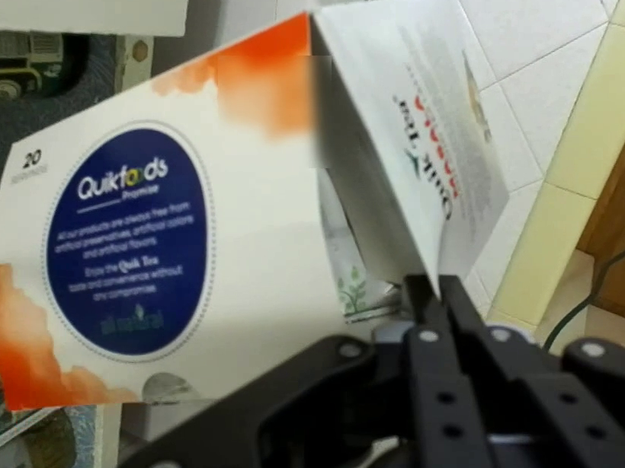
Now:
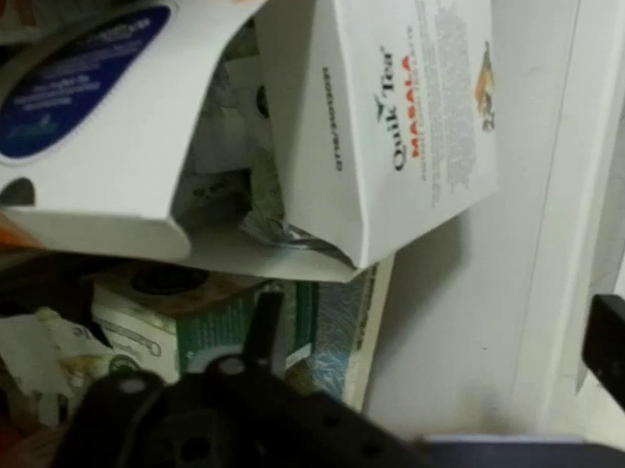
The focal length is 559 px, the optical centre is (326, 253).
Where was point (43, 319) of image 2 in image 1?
out of view
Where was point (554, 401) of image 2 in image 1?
hidden
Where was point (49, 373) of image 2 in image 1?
out of view
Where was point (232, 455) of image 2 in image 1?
on the gripper
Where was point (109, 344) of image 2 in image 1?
out of view
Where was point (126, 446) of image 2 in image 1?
on the gripper
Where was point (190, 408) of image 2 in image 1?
on the gripper
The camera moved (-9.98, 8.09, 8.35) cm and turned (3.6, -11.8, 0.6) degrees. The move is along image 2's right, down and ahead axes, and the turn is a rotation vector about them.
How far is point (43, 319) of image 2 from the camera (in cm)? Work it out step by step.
Match in image 1: out of view, so can't triangulate
Estimated depth ≈ 28.5 cm
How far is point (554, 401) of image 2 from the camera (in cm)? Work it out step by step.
Match in image 1: hidden, so can't triangulate
Estimated depth ≈ 39.8 cm
